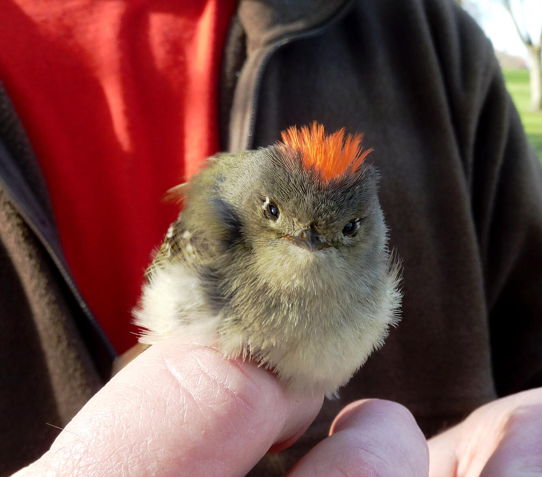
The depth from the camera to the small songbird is 81 mm.
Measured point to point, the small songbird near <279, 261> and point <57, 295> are 39 mm apart.
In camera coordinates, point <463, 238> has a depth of 111 mm.
